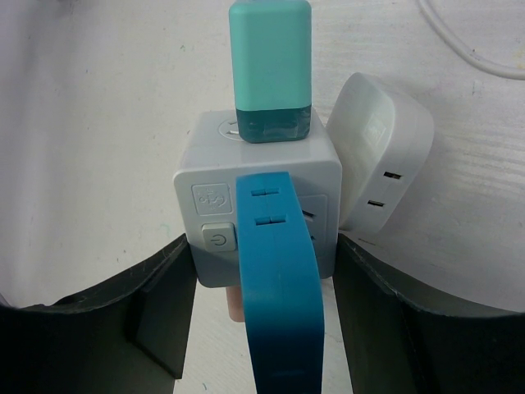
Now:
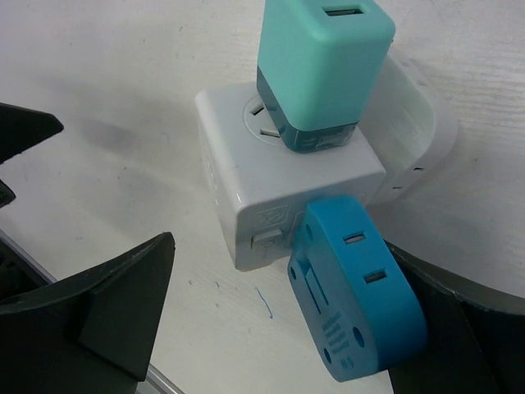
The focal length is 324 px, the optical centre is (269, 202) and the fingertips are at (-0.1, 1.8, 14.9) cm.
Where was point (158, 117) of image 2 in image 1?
[159, 209]
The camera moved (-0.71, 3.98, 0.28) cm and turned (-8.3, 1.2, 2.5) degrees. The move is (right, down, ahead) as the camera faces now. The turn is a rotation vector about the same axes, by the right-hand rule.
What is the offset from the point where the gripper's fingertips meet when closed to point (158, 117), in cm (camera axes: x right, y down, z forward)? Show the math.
Match in image 1: (159, 209)
Lens distortion: small
Without the rotation = (159, 209) rotated by (8.3, -1.2, -2.5) degrees = (150, 167)
Disparity in y = 167 - 117 = 50 px
Pixels from centre = 167 - 202 = -35 px
Depth = (focal length * move down - pixels from centre * move ahead) / disparity = (324 * 3.98 - (-35) * 0.28) / 50 = (1289.52 - (-9.8)) / 50 = 1299.32 / 50 = 26.0 cm
Right of the camera = (x - centre x) * depth / focal length = (158 - 269) * 26.0 / 324 = -8.9 cm
Down from the camera = (y - centre y) * depth / focal length = (117 - 202) * 26.0 / 324 = -6.8 cm
Offset = (right, down, depth) - fingertips = (-8.9, -6.8, 26.0) - (-0.1, 1.8, 14.9) = (-8.8, -8.6, 11.1) cm
Between the fingers? no
